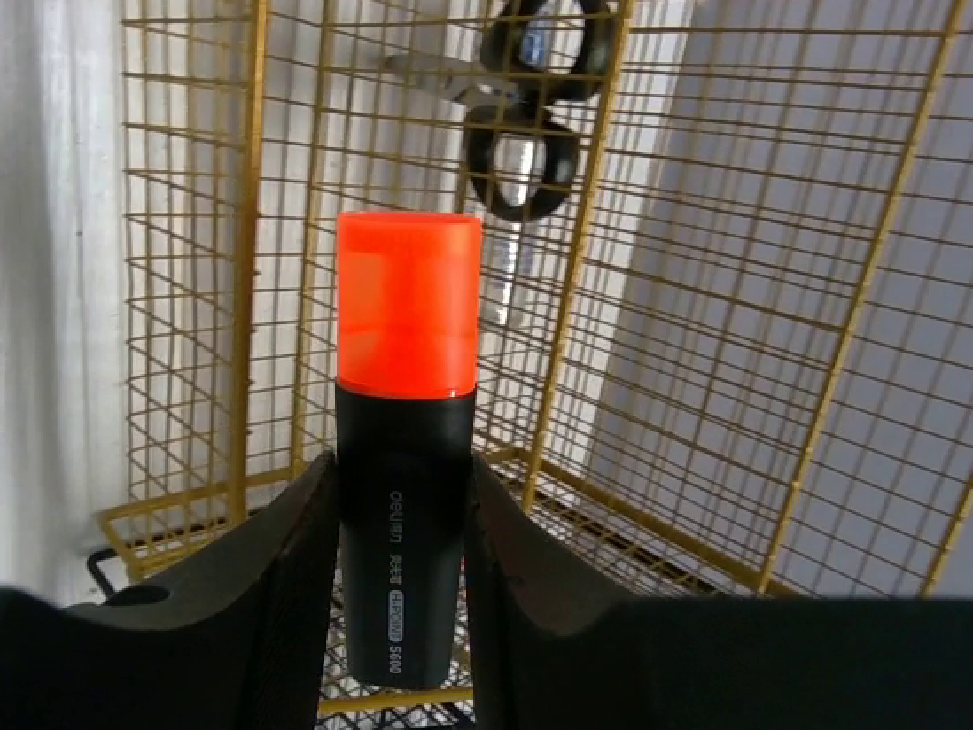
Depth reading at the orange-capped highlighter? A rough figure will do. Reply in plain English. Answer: 12 centimeters, roughly.
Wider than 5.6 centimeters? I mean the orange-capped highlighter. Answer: no
